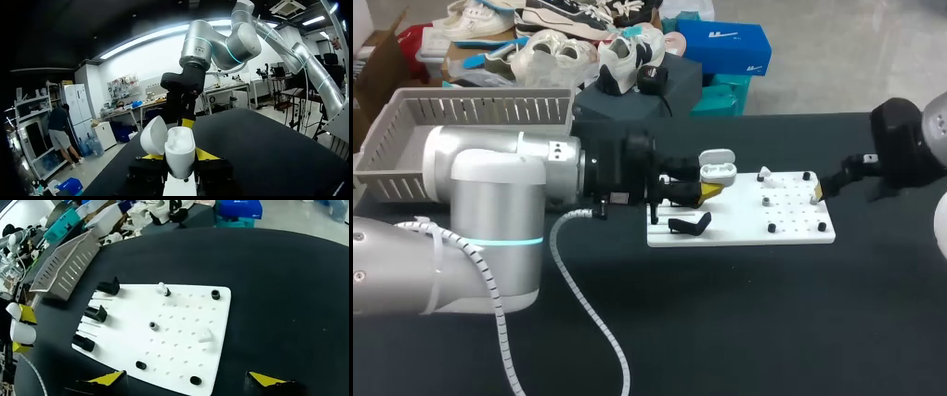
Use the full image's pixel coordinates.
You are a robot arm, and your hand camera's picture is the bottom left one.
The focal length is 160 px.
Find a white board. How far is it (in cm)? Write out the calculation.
Pixel: (184, 307)
Edges: (139, 379), (163, 283)
Apparent span = √((163 − 139)² + (379 − 283)²) = 99 px
Physical span ≈ 14.3 cm
Distance = focal length × physical span ÷ apparent span = 160 × 14.3 ÷ 99 = 23.1 cm
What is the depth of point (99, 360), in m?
0.241
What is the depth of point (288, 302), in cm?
20.1
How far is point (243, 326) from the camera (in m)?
0.207
